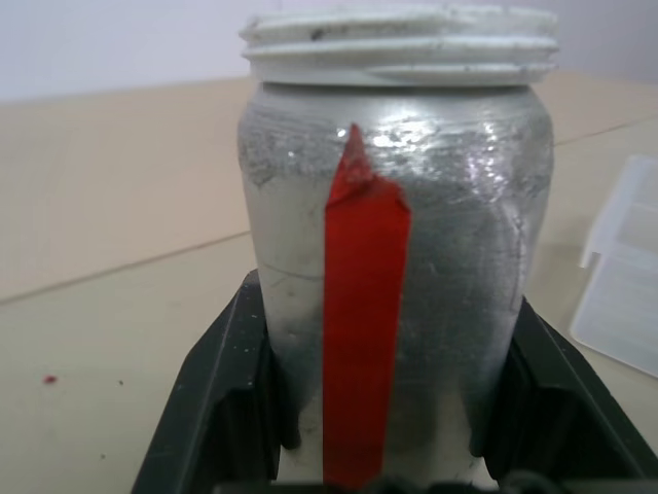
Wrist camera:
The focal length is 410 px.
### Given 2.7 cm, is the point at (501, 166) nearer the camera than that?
Nope

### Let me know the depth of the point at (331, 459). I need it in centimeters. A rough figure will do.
7 cm

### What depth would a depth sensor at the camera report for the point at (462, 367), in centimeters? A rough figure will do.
6 cm

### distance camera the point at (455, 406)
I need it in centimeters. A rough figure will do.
6 cm

